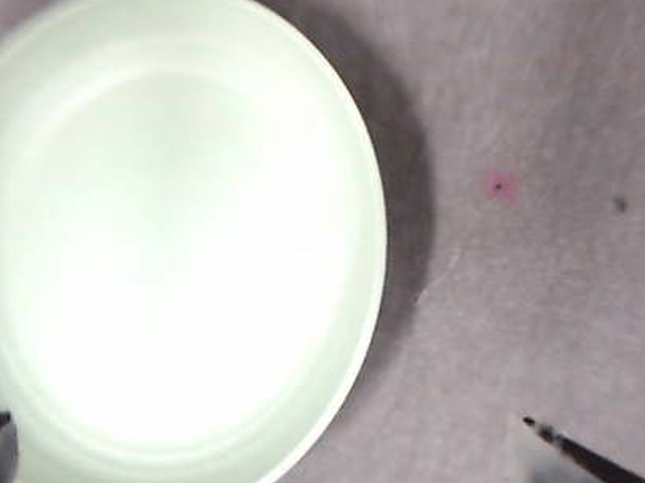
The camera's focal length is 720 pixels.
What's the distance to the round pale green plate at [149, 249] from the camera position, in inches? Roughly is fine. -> 11 in
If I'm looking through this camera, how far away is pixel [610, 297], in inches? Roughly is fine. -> 9 in
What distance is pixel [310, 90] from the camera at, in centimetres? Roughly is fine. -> 25 cm
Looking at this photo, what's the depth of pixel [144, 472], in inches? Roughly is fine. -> 11 in
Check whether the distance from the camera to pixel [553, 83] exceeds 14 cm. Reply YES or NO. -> YES
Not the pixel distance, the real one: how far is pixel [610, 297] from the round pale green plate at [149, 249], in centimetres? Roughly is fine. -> 17 cm
